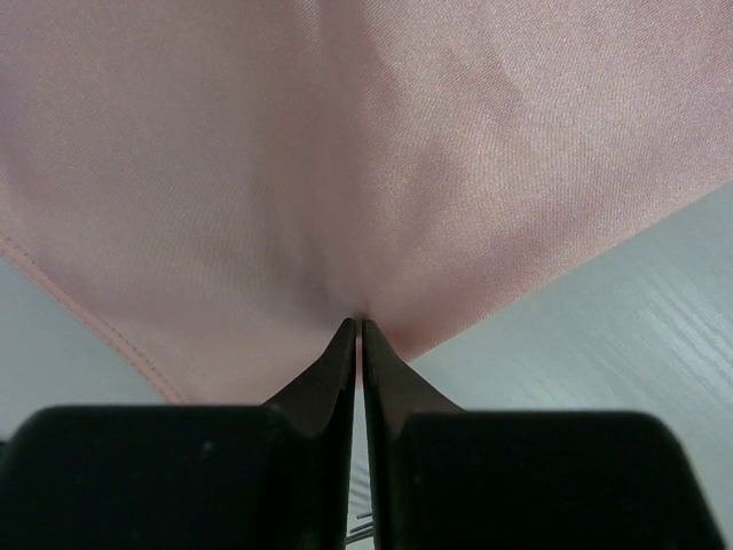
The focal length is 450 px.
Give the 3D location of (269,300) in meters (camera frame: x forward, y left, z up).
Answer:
(0.147, 0.032, -0.008)

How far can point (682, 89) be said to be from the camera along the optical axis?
113 mm

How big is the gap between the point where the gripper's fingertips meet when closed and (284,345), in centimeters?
2.7

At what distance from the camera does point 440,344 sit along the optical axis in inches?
6.00

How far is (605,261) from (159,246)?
0.138 m

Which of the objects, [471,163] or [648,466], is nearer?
[648,466]

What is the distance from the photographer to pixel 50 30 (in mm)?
114

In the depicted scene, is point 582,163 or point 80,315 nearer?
point 582,163

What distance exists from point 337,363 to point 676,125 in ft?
0.354

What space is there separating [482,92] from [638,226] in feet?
0.202

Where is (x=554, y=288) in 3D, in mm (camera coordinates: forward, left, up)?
(141, -59, -3)

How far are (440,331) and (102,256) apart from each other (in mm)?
112

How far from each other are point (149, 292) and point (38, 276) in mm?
36

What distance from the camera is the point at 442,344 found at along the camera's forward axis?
15.3cm

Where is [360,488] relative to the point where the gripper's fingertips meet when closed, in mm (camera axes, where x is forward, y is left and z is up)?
(38, 0, -70)

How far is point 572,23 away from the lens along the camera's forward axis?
108 mm

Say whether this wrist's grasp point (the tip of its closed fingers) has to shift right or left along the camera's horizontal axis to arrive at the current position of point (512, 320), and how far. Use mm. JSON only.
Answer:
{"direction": "right", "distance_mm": 51}

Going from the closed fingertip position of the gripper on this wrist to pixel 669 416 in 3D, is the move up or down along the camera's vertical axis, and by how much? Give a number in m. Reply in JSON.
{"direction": "down", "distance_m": 0.033}

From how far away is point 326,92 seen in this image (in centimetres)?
11.9

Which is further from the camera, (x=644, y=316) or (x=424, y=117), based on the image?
(x=644, y=316)

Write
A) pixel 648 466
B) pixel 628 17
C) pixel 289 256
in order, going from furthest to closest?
pixel 289 256, pixel 628 17, pixel 648 466

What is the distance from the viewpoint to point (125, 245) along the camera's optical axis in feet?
0.462

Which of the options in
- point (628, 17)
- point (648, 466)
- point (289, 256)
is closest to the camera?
point (648, 466)

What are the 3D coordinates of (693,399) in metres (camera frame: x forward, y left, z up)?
(0.160, -0.117, -0.044)

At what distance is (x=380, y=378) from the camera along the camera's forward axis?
0.096 meters

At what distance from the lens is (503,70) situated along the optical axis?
113 mm

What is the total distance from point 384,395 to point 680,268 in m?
0.109
